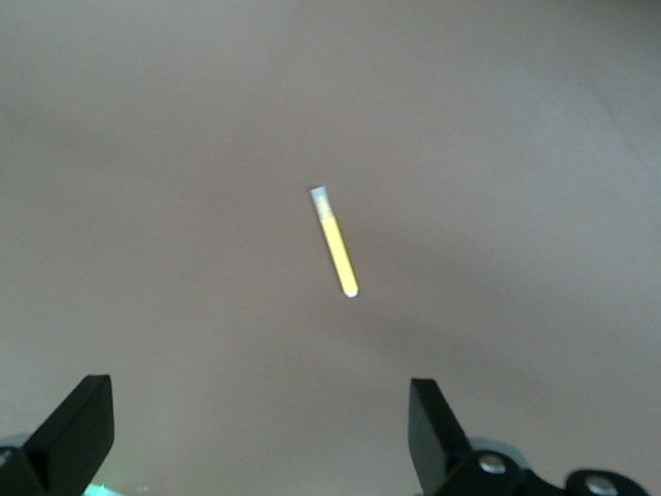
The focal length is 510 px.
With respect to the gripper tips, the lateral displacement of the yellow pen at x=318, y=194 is 3 cm to the right.
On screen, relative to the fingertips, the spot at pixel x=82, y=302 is higher.
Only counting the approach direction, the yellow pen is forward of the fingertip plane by 40 cm.
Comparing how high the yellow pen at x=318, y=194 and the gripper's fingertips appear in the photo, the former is higher.
